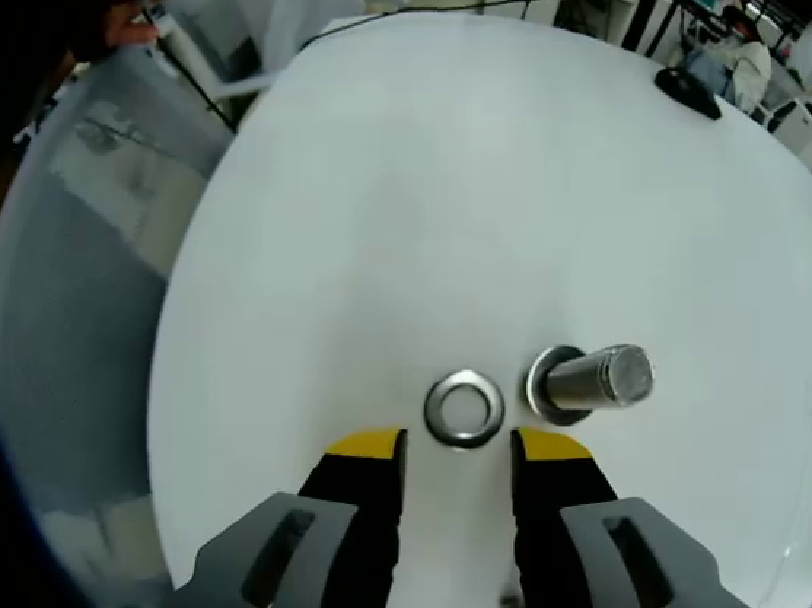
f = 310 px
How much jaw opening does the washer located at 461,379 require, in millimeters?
35 millimeters.
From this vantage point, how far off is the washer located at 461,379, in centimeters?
13 centimeters.
